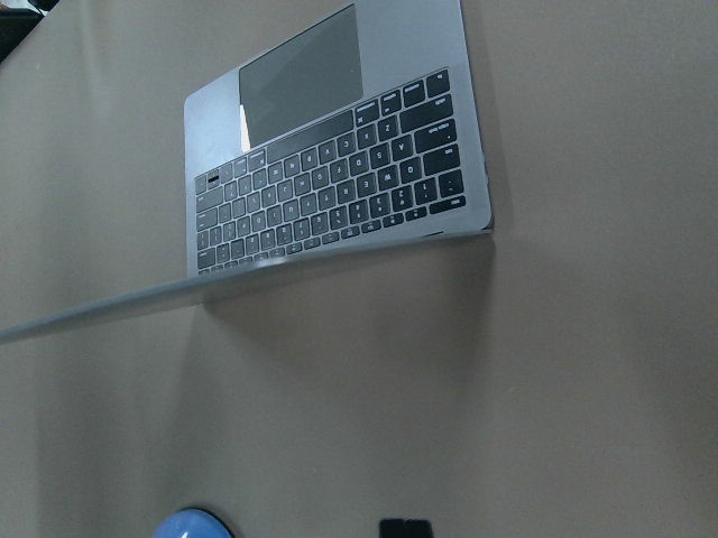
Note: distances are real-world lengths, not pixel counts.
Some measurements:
**What is the distance between pixel [214, 230] and pixel [489, 352], measured point to point?**
Around 28.1 cm.

**what depth is pixel [117, 388] at**
It's roughly 56.1 cm from the lens.

**what depth is pixel [342, 423] at**
The camera is 38.6 cm from pixel [342, 423].

